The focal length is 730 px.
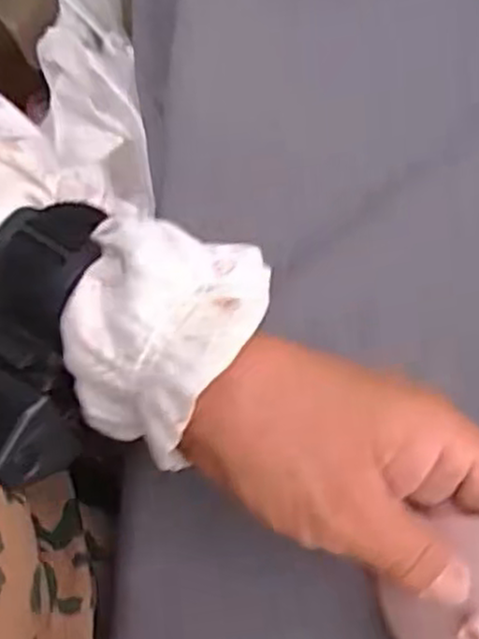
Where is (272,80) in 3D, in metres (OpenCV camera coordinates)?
(0.020, -0.126, 0.427)

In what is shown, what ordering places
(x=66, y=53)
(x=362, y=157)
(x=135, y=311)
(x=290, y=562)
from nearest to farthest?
(x=135, y=311) → (x=290, y=562) → (x=362, y=157) → (x=66, y=53)

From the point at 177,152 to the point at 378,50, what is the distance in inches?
4.74

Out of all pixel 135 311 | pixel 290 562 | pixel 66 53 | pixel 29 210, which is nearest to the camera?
pixel 135 311

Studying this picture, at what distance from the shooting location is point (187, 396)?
0.220 meters

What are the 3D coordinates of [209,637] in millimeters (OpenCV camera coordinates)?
(-15, 147, 319)

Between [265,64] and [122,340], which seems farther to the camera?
[265,64]

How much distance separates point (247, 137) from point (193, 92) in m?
0.040

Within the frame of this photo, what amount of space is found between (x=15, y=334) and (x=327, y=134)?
0.705ft

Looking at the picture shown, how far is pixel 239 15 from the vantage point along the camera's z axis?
1.433 ft

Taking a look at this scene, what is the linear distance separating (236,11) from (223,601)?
0.317m

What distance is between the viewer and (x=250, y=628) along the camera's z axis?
0.318m

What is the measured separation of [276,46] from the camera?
43.0 centimetres

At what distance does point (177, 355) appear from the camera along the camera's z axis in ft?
0.745

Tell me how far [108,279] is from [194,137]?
0.196 metres

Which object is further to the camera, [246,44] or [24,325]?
[246,44]

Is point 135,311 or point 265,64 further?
point 265,64

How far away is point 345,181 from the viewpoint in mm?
397

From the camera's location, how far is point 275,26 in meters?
0.432

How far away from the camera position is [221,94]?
16.88 inches

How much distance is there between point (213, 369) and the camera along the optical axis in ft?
0.734

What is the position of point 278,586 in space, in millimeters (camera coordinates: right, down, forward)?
(18, 124, 321)

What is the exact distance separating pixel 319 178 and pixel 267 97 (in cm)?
5.7
